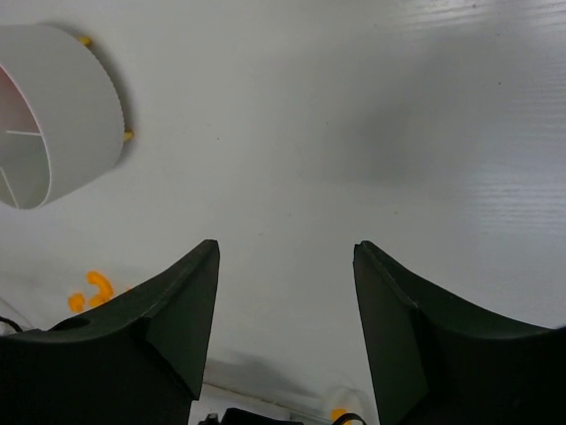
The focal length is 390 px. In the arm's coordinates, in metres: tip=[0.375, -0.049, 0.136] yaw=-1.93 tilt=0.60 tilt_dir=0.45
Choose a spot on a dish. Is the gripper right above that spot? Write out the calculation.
Dish: pixel (57, 106)
Spot straight below the gripper: (384, 134)
Offset right in the image ≈ -0.226 m
Offset up in the image ≈ 0.016 m
Image right, in the arm's axes = (cos(yaw), sin(yaw)) = (cos(-1.93), sin(-1.93)) = (-0.352, -0.936)
Image up, in the arm's axes = (-sin(yaw), cos(yaw)) = (0.936, -0.352)
Move = offset right × image right + offset up × image up = -0.226 × (-0.352, -0.936) + 0.016 × (0.936, -0.352) = (0.095, 0.206) m
Goal = tip + move = (0.375, -0.049) + (0.095, 0.206) = (0.470, 0.157) m
Length of the move = √(0.095² + 0.206²) = 0.227 m
Lined up (within 0.02 m)? 0.227 ≥ 0.02, so no
